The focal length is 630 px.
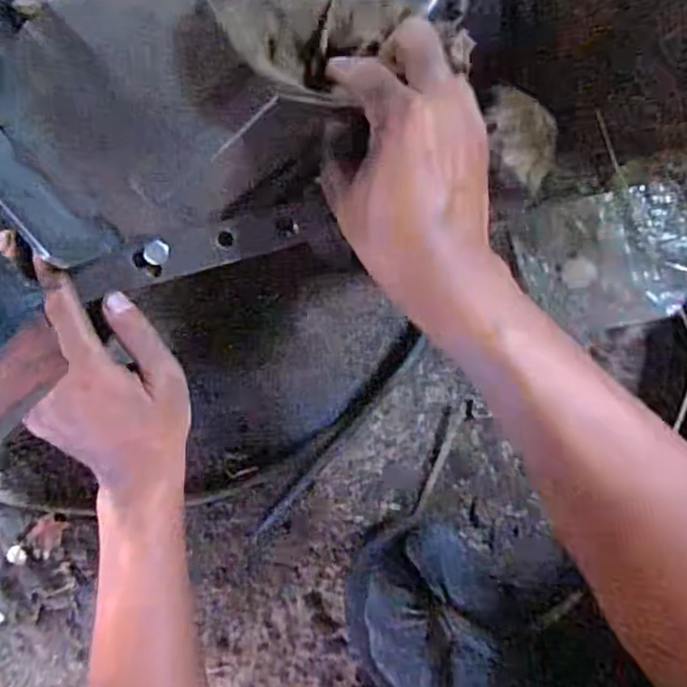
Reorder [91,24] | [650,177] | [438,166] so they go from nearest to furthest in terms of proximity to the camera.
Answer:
[438,166], [91,24], [650,177]

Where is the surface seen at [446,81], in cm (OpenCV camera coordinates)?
(4.9, -12.5, 28.6)

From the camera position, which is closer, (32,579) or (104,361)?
(104,361)

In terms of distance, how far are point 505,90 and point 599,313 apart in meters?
0.16

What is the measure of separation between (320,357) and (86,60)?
24.1cm

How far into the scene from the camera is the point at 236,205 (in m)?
0.36

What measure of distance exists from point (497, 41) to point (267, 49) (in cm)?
15.7

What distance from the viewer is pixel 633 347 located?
43.2 centimetres

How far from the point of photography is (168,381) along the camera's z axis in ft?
1.25

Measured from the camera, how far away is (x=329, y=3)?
0.30 m

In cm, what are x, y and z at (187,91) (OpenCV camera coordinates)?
(-8.9, -14.3, 33.8)

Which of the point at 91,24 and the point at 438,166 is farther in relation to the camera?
the point at 91,24

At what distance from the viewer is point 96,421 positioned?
37.4 centimetres

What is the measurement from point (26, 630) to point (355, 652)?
0.25 metres

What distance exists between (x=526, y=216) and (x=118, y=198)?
257 mm

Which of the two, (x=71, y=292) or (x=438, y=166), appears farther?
(x=71, y=292)

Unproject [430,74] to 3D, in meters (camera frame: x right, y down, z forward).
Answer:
(0.040, -0.126, 0.281)

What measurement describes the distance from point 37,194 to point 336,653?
15.15 inches

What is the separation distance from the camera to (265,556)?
0.49 metres

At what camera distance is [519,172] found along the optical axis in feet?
1.19

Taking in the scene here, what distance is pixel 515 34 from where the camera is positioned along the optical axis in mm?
380

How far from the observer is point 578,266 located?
1.382 ft

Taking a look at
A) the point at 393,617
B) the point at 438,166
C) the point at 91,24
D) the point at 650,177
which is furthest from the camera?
the point at 393,617
